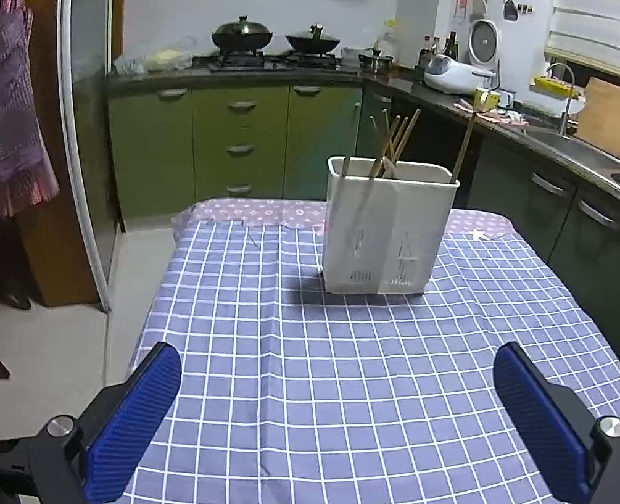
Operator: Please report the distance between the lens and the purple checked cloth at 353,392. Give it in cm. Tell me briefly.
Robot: 35.3 centimetres.
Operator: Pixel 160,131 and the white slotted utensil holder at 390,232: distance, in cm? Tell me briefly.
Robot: 155.7 centimetres or so.
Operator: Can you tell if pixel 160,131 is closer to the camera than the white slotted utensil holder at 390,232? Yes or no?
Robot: no
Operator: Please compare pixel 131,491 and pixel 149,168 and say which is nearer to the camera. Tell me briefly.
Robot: I'd say pixel 131,491.
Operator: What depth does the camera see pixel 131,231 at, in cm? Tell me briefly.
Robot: Depth: 190.3 centimetres.
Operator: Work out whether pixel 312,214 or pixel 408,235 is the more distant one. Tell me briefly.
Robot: My answer is pixel 312,214.
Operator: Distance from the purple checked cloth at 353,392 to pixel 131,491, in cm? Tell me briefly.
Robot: Around 22.9 centimetres, point to point.
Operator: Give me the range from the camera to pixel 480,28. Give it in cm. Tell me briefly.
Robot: It's about 153.8 centimetres away.
